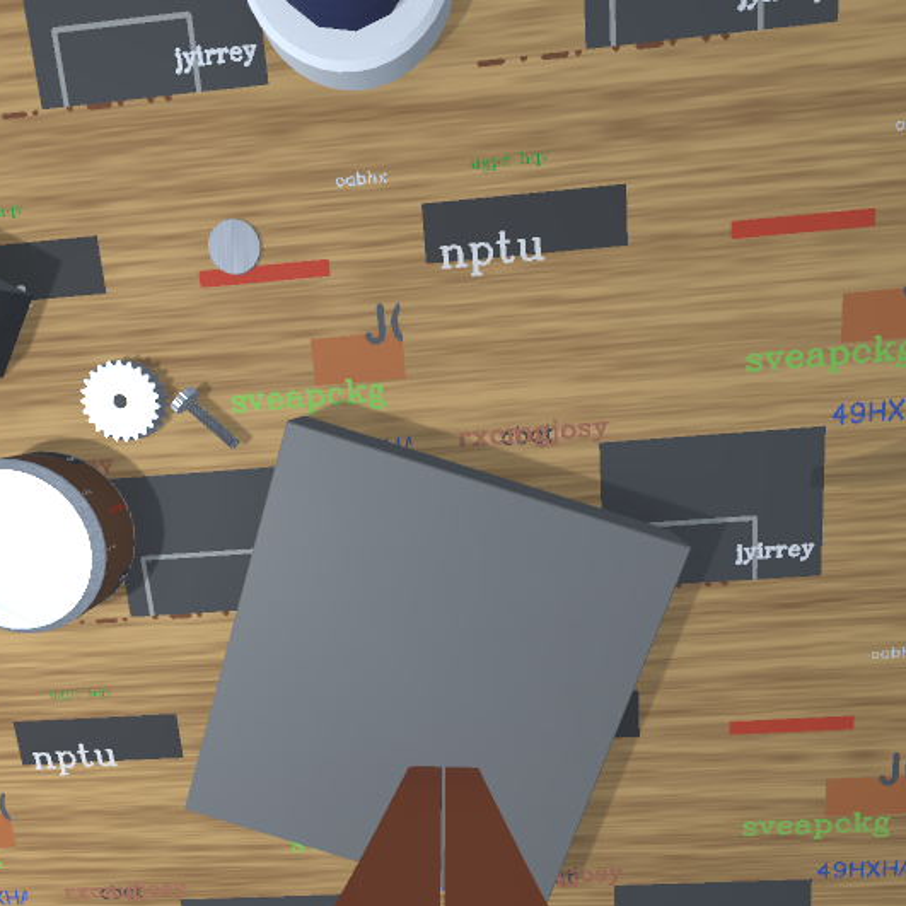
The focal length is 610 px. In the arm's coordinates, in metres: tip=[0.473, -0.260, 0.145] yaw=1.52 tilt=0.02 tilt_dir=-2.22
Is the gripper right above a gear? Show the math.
Gear: pixel (113, 405)
Spot straight below the gripper: (451, 561)
Gap right in the picture ≈ -0.165 m
Gap up in the picture ≈ 0.067 m
Picture right, in the arm's axes = (cos(yaw), sin(yaw)) = (cos(1.52), sin(1.52)) = (0.051, 0.999)
Picture up, in the arm's axes = (-sin(yaw), cos(yaw)) = (-0.999, 0.051)
Move = gap right * picture right + gap up * picture up = -0.165 * (0.051, 0.999) + 0.067 * (-0.999, 0.051) = (-0.075, -0.161) m
Goal = tip + move = (0.473, -0.260) + (-0.075, -0.161) = (0.398, -0.421) m
Length of the move = sqrt((-0.075)^2 + (-0.161)^2) = 0.178 m
Lined up (within 0.02 m)? 0.178 >= 0.02, so no
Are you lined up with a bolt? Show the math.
Bolt: pixel (202, 415)
Spot straight below the gripper: (451, 561)
Gap right in the picture ≈ -0.121 m
Gap up in the picture ≈ 0.063 m
Picture right, in the arm's axes = (cos(yaw), sin(yaw)) = (cos(1.52), sin(1.52)) = (0.051, 0.999)
Picture up, in the arm's axes = (-sin(yaw), cos(yaw)) = (-0.999, 0.051)
Move = gap right * picture right + gap up * picture up = -0.121 * (0.051, 0.999) + 0.063 * (-0.999, 0.051) = (-0.069, -0.118) m
Goal = tip + move = (0.473, -0.260) + (-0.069, -0.118) = (0.404, -0.378) m
Length of the move = sqrt((-0.069)^2 + (-0.118)^2) = 0.137 m
Lined up (within 0.02 m)? 0.137 >= 0.02, so no
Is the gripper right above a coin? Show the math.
Coin: pixel (234, 246)
Spot straight below the gripper: (451, 561)
Gap right in the picture ≈ -0.104 m
Gap up in the picture ≈ 0.142 m
Picture right, in the arm's axes = (cos(yaw), sin(yaw)) = (cos(1.52), sin(1.52)) = (0.051, 0.999)
Picture up, in the arm's axes = (-sin(yaw), cos(yaw)) = (-0.999, 0.051)
Move = gap right * picture right + gap up * picture up = -0.104 * (0.051, 0.999) + 0.142 * (-0.999, 0.051) = (-0.147, -0.097) m
Goal = tip + move = (0.473, -0.260) + (-0.147, -0.097) = (0.326, -0.357) m
Length of the move = sqrt((-0.147)^2 + (-0.097)^2) = 0.176 m
Lined up (within 0.02 m)? 0.176 >= 0.02, so no
